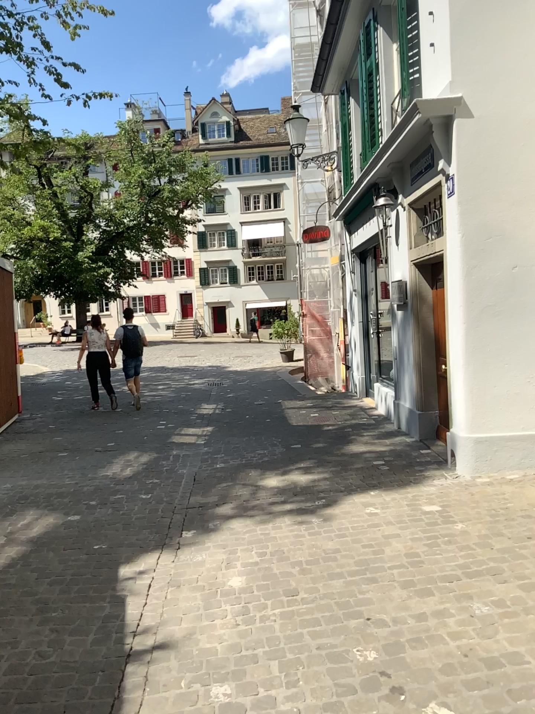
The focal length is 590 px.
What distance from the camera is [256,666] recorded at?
2416mm

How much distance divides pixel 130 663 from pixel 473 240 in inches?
155

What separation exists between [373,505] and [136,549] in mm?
1672

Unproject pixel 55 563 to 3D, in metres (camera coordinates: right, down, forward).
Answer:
(-1.31, 1.28, 3.60)

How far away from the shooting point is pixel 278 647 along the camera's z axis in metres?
2.54

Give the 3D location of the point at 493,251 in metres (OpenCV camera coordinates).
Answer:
(1.83, -0.84, 4.78)

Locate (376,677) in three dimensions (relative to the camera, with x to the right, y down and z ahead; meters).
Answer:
(0.41, 1.24, 2.27)

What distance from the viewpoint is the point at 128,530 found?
416cm

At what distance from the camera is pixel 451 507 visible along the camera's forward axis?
4.01 metres

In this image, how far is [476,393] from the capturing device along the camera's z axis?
483cm

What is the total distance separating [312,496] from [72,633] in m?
2.19

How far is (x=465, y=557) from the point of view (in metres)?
3.19

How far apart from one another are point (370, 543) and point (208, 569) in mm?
970

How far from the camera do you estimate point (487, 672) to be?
7.32 feet

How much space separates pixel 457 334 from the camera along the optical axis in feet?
16.1

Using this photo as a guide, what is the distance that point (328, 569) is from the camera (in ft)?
10.6
